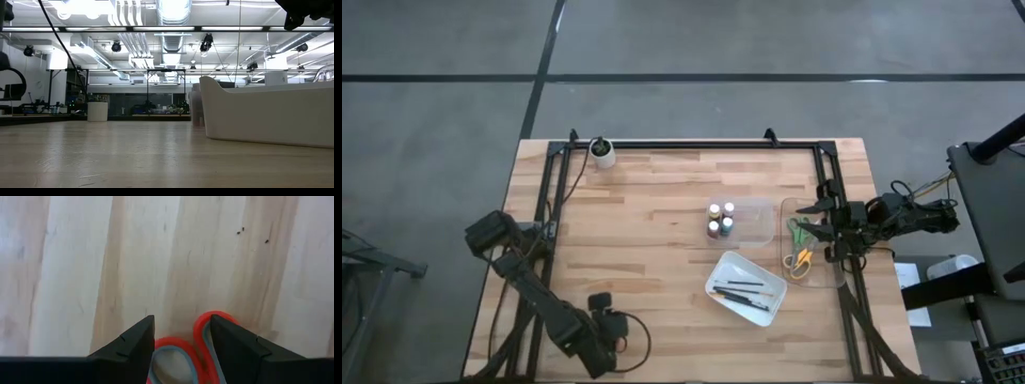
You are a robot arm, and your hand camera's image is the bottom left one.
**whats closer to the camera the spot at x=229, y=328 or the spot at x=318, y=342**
spot at x=229, y=328

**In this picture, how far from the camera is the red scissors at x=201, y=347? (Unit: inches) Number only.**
4.5

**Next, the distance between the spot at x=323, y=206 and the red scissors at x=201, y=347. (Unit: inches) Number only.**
4.8

